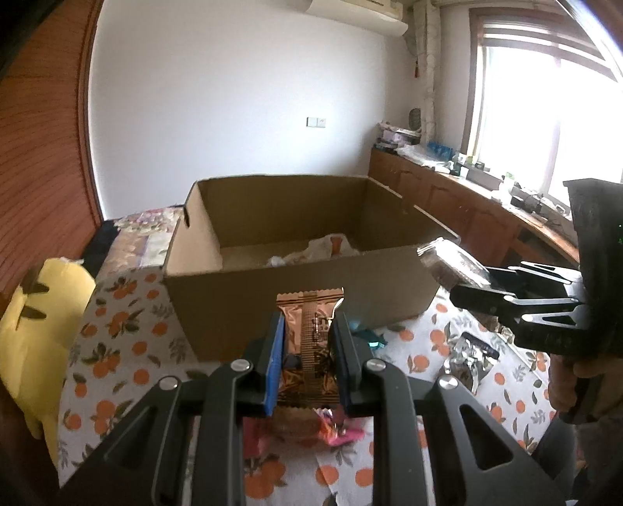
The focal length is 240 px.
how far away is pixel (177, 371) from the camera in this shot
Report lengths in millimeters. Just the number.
203
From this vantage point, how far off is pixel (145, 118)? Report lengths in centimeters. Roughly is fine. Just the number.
126
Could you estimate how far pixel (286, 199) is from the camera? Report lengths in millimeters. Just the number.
390
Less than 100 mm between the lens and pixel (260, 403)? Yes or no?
Yes
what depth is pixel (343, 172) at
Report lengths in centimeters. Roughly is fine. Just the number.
213
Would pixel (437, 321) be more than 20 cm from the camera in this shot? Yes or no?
Yes
